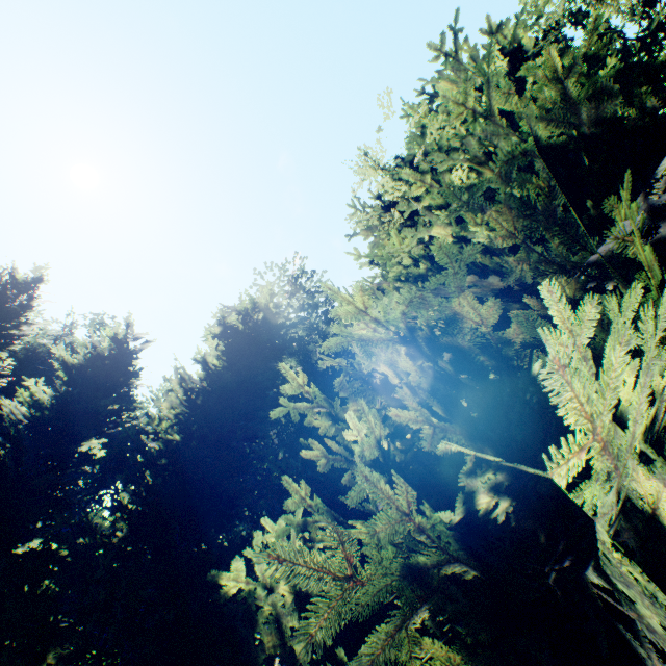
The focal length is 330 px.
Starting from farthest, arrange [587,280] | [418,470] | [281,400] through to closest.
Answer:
1. [281,400]
2. [418,470]
3. [587,280]

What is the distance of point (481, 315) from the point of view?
4.33 meters

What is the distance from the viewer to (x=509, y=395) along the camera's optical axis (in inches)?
181

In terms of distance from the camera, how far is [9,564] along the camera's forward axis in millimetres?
9234

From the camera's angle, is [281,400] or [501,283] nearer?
[501,283]

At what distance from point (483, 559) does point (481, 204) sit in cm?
426

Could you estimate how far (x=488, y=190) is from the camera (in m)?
7.52

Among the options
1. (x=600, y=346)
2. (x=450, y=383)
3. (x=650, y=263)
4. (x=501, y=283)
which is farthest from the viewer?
(x=501, y=283)

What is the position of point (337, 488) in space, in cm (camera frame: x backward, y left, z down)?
(-820, -12, 383)

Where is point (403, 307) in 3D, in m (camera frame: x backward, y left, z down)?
(-4.66, -0.98, -0.36)

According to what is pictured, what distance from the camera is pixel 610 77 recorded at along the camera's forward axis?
249 inches

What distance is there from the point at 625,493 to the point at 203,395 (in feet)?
41.2

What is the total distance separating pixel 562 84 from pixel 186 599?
13.3 metres

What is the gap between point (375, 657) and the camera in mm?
2494

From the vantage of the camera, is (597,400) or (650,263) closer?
(597,400)

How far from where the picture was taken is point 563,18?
8.62m

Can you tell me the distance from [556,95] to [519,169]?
2.53m

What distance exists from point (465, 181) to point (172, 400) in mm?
11782

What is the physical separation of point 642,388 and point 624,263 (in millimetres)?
3263

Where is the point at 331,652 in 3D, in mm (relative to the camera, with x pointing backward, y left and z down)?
(-5637, 26, 5417)

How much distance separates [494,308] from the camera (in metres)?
4.25

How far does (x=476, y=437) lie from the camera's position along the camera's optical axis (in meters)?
3.98
